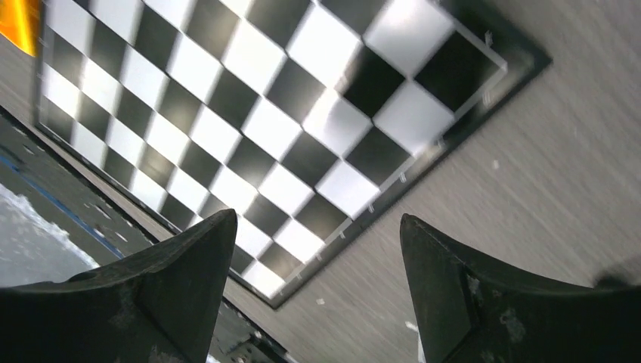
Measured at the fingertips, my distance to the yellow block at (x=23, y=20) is 27.2 centimeters.
